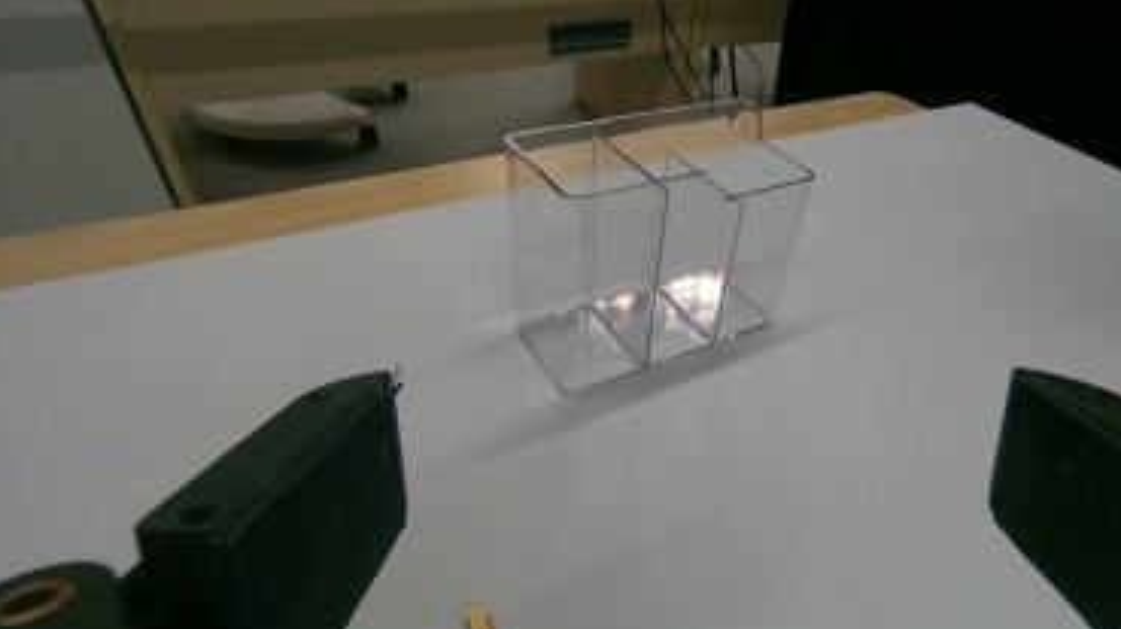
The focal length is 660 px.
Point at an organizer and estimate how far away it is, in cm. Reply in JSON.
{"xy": [657, 199], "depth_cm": 25.6}
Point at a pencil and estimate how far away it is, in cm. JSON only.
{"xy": [478, 612], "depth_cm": 22.0}
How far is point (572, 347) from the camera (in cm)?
28.5
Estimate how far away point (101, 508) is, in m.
0.24
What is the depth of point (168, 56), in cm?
113.2
